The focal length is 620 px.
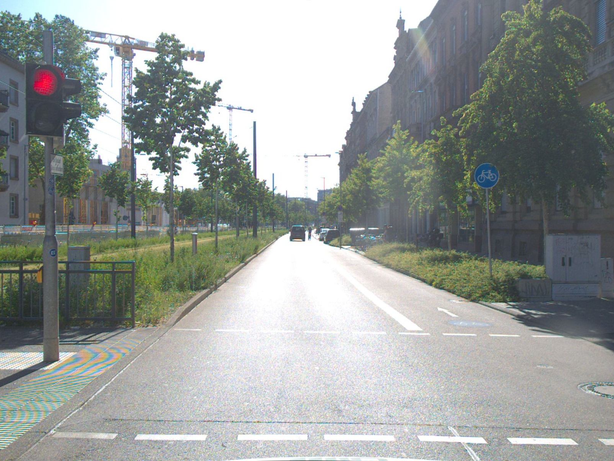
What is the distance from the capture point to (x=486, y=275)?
50.8 ft

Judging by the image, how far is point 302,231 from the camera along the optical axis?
74542 millimetres

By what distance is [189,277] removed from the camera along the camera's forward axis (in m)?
14.0

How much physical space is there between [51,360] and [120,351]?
902 mm

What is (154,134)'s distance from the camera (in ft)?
51.9

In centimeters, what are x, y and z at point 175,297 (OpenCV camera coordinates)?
(-263, 127, 1242)

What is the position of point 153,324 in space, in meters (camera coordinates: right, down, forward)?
(-2.42, 1.41, 9.78)

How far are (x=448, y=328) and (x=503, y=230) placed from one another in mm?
23488

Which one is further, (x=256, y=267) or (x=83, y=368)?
(x=256, y=267)

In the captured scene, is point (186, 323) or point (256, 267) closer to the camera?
point (186, 323)

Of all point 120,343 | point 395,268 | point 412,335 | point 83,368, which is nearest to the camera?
point 83,368

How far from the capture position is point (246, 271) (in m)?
21.9

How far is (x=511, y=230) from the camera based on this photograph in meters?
30.6

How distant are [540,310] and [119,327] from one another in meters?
7.84

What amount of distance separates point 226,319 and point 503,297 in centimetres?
689

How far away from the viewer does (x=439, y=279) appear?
18049 mm

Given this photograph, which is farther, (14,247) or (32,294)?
(14,247)

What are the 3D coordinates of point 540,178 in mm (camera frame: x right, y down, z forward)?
(5603, -1192, 14855)

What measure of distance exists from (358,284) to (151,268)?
6117 mm

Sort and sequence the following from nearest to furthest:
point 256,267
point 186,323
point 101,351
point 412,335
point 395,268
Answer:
point 101,351
point 412,335
point 186,323
point 256,267
point 395,268

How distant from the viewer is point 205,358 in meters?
7.35

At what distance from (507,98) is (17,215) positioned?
4994 cm

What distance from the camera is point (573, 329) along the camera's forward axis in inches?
395
